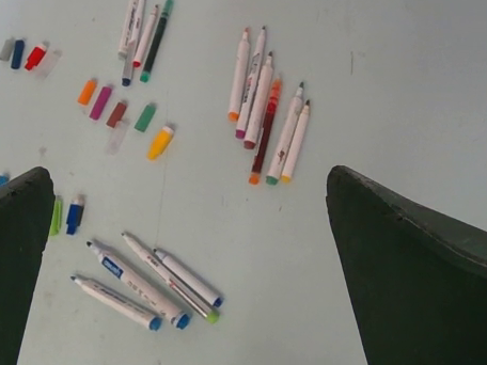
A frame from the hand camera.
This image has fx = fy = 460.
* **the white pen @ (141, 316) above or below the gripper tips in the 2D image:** Below
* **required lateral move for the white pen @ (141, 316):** Left
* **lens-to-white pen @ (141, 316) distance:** 444 millimetres
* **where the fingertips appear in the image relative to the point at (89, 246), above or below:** Above
